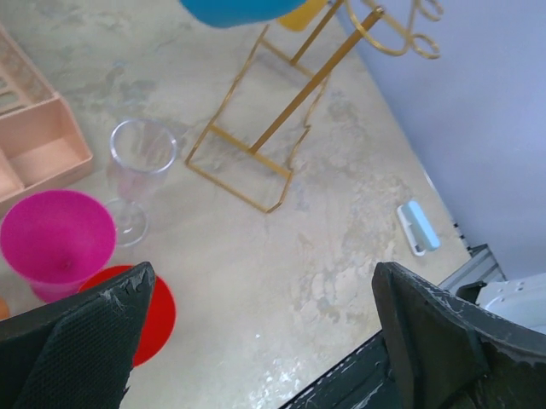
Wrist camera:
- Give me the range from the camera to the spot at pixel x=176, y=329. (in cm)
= 47.4
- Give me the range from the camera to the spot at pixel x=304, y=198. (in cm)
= 64.1
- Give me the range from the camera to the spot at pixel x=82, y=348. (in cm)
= 9.8
